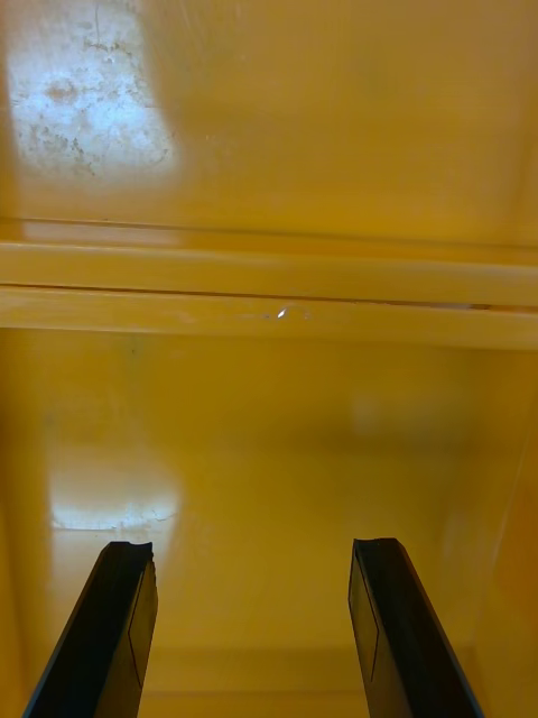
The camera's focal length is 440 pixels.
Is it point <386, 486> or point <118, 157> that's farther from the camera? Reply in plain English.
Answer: That would be point <386, 486>.
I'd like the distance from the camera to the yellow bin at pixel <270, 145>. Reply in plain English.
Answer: 201 mm or so.
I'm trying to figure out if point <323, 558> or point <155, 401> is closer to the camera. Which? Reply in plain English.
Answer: The nearer one is point <155, 401>.
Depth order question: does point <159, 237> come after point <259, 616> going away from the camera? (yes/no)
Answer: No
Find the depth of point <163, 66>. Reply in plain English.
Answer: The depth is 190 mm.
